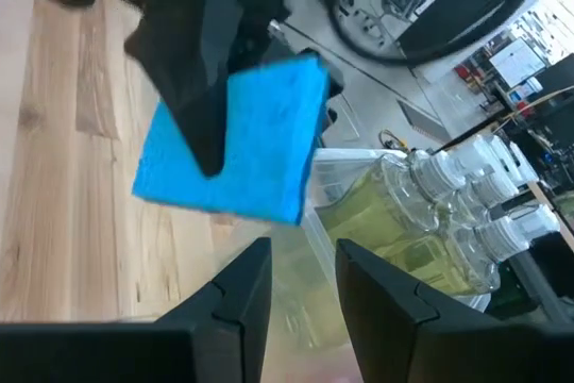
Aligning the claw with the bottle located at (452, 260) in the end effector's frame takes 12.4 centimetres right and 8.0 centimetres down.
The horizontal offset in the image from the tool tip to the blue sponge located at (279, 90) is 0.7 centimetres left.
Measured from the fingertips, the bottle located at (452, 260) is 19.4 centimetres away.
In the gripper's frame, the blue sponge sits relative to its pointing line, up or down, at 4.5 centimetres up.
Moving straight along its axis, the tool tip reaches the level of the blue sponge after 4.8 centimetres.
